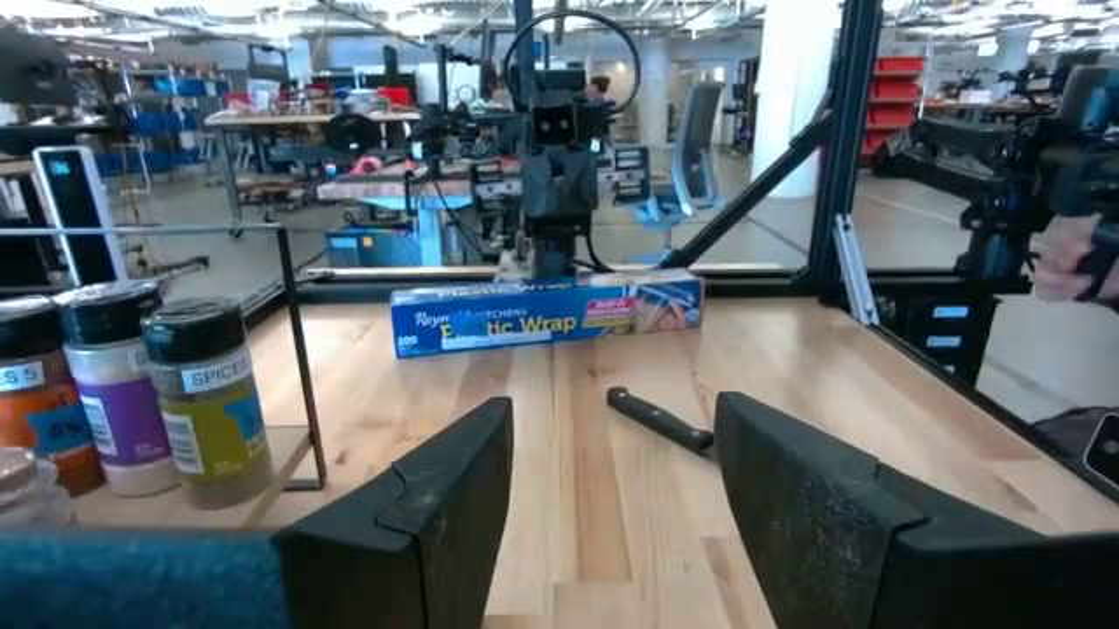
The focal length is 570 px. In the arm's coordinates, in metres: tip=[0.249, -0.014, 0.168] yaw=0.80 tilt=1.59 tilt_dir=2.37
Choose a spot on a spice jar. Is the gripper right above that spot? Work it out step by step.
Spice jar: at (44, 427)
Where the gripper would land: below the image
Error right in the image ≈ -0.279 m
Error up in the image ≈ 0.155 m
Image right, in the arm's axes = (cos(yaw), sin(yaw)) = (cos(0.80), sin(0.80)) = (0.697, 0.717)
Image up, in the arm's axes = (-sin(yaw), cos(yaw)) = (-0.717, 0.697)
Move = error right × image right + error up × image up = -0.279 × (0.697, 0.717) + 0.155 × (-0.717, 0.697) = (-0.306, -0.092) m
Target = tip + move = (0.249, -0.014) + (-0.306, -0.092) = (-0.057, -0.106) m
Distance to move = √((-0.306)² + (-0.092)²) = 0.320 m
Lined up (within 0.02 m)? 0.320 ≥ 0.02, so no
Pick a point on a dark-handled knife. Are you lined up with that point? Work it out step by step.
Dark-handled knife: at (642, 411)
Where the gripper would land: below the image
Error right in the image ≈ 0.049 m
Error up in the image ≈ 0.311 m
Image right, in the arm's axes = (cos(yaw), sin(yaw)) = (cos(0.80), sin(0.80)) = (0.697, 0.717)
Image up, in the arm's axes = (-sin(yaw), cos(yaw)) = (-0.717, 0.697)
Move = error right × image right + error up × image up = 0.049 × (0.697, 0.717) + 0.311 × (-0.717, 0.697) = (-0.189, 0.252) m
Target = tip + move = (0.249, -0.014) + (-0.189, 0.252) = (0.060, 0.238) m
Distance to move = √((-0.189)² + 0.252²) = 0.315 m
Lined up (within 0.02 m)? 0.315 ≥ 0.02, so no
